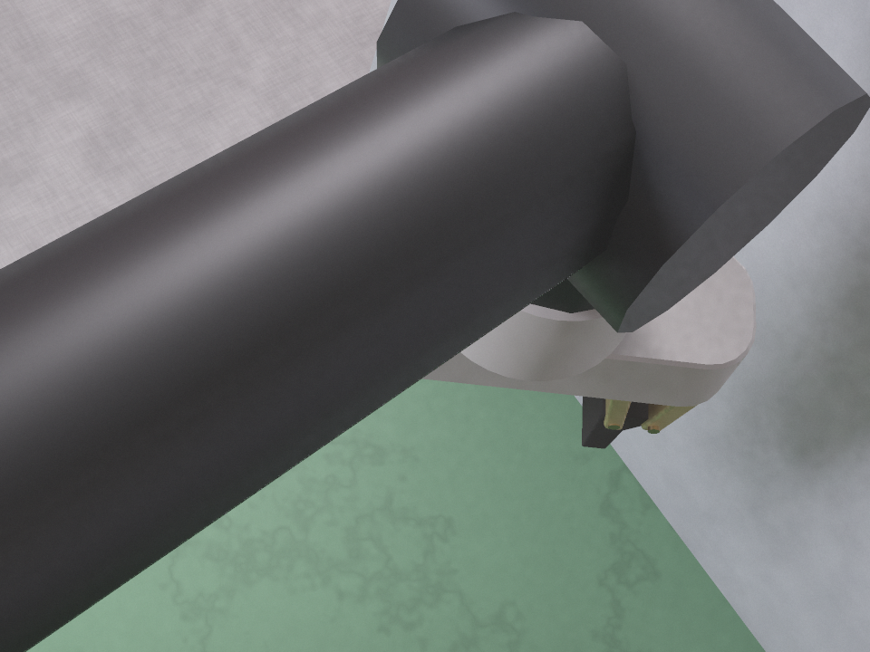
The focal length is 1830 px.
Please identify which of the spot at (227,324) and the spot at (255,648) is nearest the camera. Between the spot at (227,324) and the spot at (255,648), the one more in the foreground is the spot at (227,324).
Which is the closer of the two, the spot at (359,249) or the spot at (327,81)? For the spot at (359,249) versus the spot at (327,81), closer to the camera is the spot at (359,249).
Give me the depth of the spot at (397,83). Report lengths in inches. The distance between the lens and the spot at (397,83) is 16.8 in.
